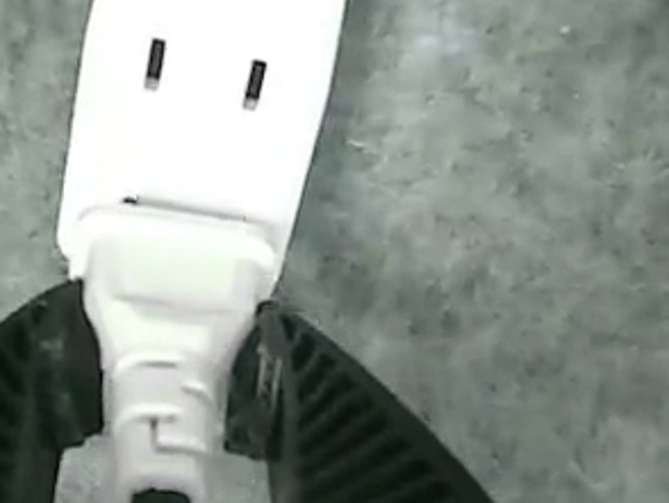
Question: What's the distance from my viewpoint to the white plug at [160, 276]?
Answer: 12.2 cm

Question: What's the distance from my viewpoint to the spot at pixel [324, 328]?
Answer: 16.4 cm

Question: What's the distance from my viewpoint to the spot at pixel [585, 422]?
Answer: 17.5 cm

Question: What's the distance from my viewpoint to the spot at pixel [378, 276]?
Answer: 15.9 cm

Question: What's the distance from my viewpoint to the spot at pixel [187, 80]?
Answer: 11.9 cm

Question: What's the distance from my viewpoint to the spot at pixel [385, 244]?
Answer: 15.6 cm

